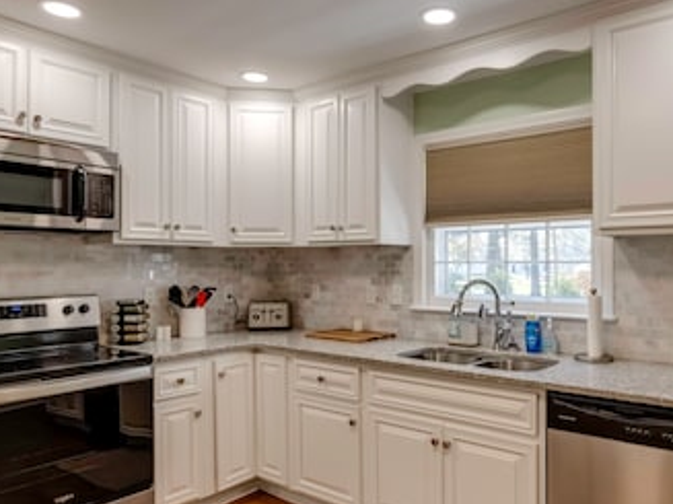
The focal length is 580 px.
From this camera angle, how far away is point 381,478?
8.91 feet

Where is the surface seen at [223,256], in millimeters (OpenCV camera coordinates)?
(-720, 30, 3992)

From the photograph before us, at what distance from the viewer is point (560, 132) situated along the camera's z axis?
275cm

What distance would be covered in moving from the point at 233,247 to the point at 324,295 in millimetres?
671

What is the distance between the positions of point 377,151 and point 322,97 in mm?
566

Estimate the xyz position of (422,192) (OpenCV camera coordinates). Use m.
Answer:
(0.53, -0.35, 3.37)

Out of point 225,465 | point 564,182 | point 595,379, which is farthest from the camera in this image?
point 225,465

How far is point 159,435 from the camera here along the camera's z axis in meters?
3.00

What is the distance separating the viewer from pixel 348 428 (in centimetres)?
286

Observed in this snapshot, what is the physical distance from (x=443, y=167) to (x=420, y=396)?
1367mm

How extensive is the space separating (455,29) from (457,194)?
0.90 metres

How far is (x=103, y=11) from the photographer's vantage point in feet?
8.72

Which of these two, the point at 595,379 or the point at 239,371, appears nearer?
the point at 595,379

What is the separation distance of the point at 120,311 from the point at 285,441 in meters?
1.16

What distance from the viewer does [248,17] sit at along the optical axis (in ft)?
8.71

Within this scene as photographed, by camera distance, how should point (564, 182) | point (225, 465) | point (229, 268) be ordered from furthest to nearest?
1. point (229, 268)
2. point (225, 465)
3. point (564, 182)

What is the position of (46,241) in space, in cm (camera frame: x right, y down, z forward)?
(-147, -5, 324)

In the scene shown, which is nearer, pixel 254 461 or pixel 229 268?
pixel 254 461

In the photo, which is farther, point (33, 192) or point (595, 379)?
point (33, 192)

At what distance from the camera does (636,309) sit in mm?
2418

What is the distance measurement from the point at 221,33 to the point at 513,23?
1375 millimetres

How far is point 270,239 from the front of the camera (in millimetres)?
3667

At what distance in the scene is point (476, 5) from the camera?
2.39 metres
